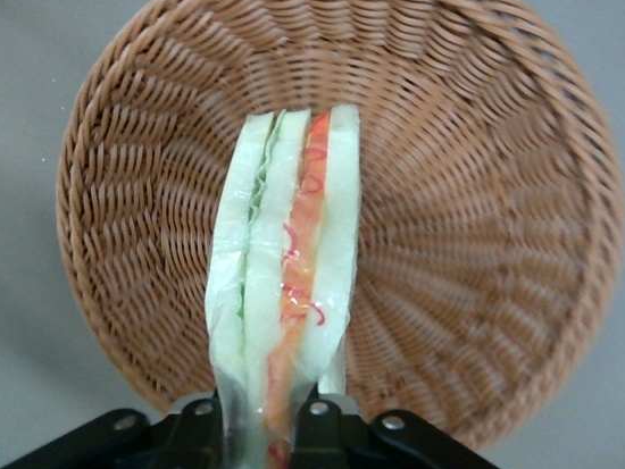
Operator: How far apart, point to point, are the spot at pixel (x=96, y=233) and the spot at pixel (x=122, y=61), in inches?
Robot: About 3.9 inches
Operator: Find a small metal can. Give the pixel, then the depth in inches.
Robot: I can't find the small metal can in this picture.
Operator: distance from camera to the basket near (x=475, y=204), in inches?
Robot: About 10.0 inches
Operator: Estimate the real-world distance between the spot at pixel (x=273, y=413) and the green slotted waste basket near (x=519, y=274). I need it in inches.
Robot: This photo doesn't show any green slotted waste basket.
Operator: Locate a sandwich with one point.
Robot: (x=282, y=285)
